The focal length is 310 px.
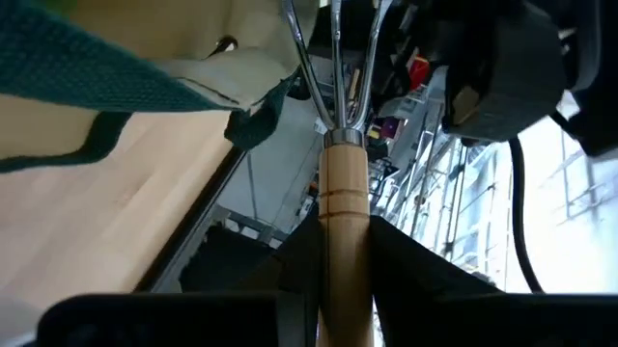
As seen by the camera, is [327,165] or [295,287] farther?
[327,165]

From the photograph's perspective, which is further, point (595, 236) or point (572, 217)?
point (572, 217)

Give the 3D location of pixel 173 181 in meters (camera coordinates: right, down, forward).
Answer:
(-0.157, 0.007, 0.357)

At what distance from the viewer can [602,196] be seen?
2672 mm

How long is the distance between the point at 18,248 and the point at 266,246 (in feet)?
7.32

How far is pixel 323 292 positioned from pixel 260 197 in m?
3.64

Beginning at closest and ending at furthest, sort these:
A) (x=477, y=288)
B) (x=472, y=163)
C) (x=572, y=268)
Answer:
(x=477, y=288) < (x=572, y=268) < (x=472, y=163)

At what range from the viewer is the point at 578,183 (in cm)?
290.0

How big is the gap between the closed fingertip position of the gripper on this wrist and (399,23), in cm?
14.3

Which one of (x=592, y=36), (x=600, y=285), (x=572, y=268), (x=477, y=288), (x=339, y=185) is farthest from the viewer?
(x=572, y=268)

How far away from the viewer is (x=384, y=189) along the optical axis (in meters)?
5.47

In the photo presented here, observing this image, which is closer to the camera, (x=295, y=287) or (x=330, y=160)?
(x=295, y=287)

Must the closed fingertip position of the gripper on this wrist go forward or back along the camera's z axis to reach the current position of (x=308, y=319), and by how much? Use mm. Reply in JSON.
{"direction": "back", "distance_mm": 47}

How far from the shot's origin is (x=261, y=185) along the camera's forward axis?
11.753 feet

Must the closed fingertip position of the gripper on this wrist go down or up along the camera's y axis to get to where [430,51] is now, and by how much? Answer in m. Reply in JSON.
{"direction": "up", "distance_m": 0.091}

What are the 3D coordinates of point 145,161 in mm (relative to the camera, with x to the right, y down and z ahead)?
(-157, -14, 295)

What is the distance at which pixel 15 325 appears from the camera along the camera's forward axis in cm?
22.6

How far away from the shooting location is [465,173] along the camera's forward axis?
445.9 cm

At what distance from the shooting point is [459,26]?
0.16m

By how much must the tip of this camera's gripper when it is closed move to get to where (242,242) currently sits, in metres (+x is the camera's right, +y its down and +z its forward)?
(-0.526, 0.487, 2.267)

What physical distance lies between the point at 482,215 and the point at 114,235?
13.949ft

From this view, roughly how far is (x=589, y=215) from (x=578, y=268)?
19.39 inches

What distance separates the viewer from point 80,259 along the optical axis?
0.864 feet

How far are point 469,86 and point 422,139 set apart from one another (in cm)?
566.9

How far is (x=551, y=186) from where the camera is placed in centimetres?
316.7

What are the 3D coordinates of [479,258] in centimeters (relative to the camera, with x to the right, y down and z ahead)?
(192.7, 94.8, 355.4)

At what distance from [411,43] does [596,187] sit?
3.55 meters
